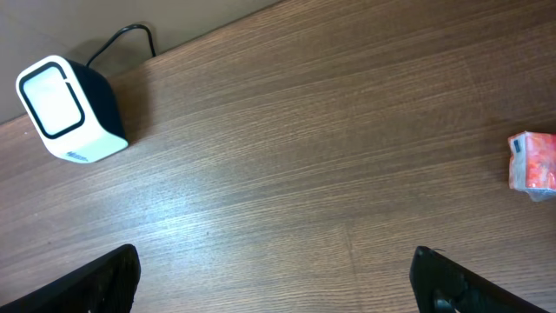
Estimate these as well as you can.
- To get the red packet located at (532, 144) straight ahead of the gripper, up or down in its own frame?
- Down.
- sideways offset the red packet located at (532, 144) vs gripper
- 228 mm right.
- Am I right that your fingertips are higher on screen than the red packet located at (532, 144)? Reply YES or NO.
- NO.
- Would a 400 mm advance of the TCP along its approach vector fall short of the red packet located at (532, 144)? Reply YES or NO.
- NO.
